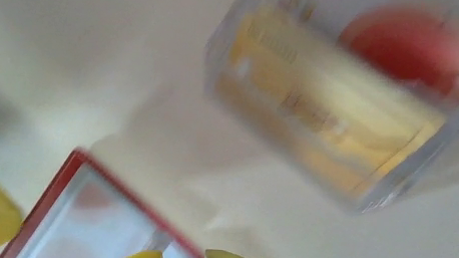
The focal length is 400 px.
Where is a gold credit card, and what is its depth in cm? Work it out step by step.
Location: (351, 123)
Opposite edges: (231, 49), (403, 159)
Size in pixels = sqrt((403 - 231)**2 + (159 - 49)**2) = 204 px
Real size ~ 8.8 cm
Distance from the camera = focal length * real size / size in pixels = 400 * 8.8 / 204 = 17.3 cm
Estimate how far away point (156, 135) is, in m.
0.23
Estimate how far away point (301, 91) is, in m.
0.17
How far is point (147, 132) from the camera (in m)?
0.23
